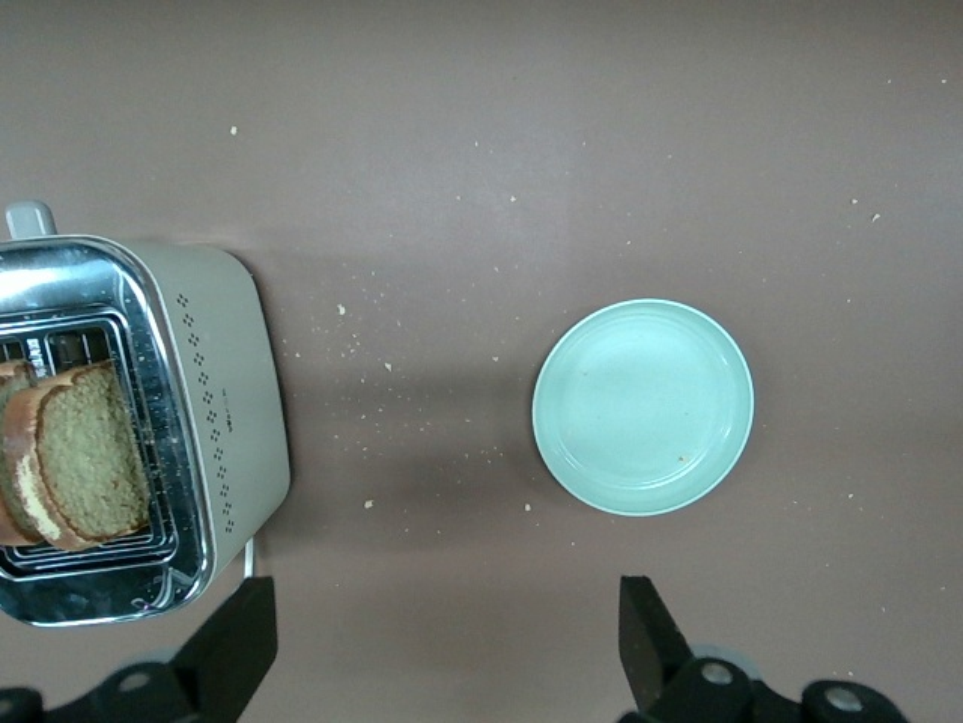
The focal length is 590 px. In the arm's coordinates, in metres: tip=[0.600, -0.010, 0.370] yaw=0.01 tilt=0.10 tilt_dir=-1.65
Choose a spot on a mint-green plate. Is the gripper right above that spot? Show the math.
Mint-green plate: at (643, 392)
Where the gripper would land: (478, 359)
Error right in the picture: about 0.150 m
Error up in the picture: about -0.031 m
Picture right, in the arm's axes = (cos(yaw), sin(yaw)) = (cos(0.01), sin(0.01)) = (1.000, 0.010)
Picture up, in the arm's axes = (-sin(yaw), cos(yaw)) = (-0.010, 1.000)
Move = error right * picture right + error up * picture up = 0.150 * (1.000, 0.010) + (-0.031) * (-0.010, 1.000) = (0.150, -0.029) m
Target = tip + move = (0.600, -0.010) + (0.150, -0.029) = (0.750, -0.039) m
Distance to move = sqrt(0.150^2 + (-0.029)^2) = 0.153 m
Lined up (within 0.02 m)? 0.153 >= 0.02, so no
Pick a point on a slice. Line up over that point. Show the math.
Slice: at (68, 433)
Where the gripper would land: (478, 359)
Error right in the picture: about -0.230 m
Error up in the picture: about -0.003 m
Picture right, in the arm's axes = (cos(yaw), sin(yaw)) = (cos(0.01), sin(0.01)) = (1.000, 0.010)
Picture up, in the arm's axes = (-sin(yaw), cos(yaw)) = (-0.010, 1.000)
Move = error right * picture right + error up * picture up = -0.230 * (1.000, 0.010) + (-0.003) * (-0.010, 1.000) = (-0.230, -0.005) m
Target = tip + move = (0.600, -0.010) + (-0.230, -0.005) = (0.370, -0.015) m
Distance to move = sqrt((-0.230)^2 + (-0.005)^2) = 0.230 m
Already lined up (within 0.02 m)? 0.230 >= 0.02, so no
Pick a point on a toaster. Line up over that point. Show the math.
Toaster: at (172, 312)
Where the gripper would land: (478, 359)
Error right in the picture: about -0.187 m
Error up in the picture: about 0.061 m
Picture right, in the arm's axes = (cos(yaw), sin(yaw)) = (cos(0.01), sin(0.01)) = (1.000, 0.010)
Picture up, in the arm's axes = (-sin(yaw), cos(yaw)) = (-0.010, 1.000)
Move = error right * picture right + error up * picture up = -0.187 * (1.000, 0.010) + 0.061 * (-0.010, 1.000) = (-0.188, 0.059) m
Target = tip + move = (0.600, -0.010) + (-0.188, 0.059) = (0.412, 0.049) m
Distance to move = sqrt((-0.188)^2 + 0.059^2) = 0.197 m
Already lined up (within 0.02 m)? 0.197 >= 0.02, so no
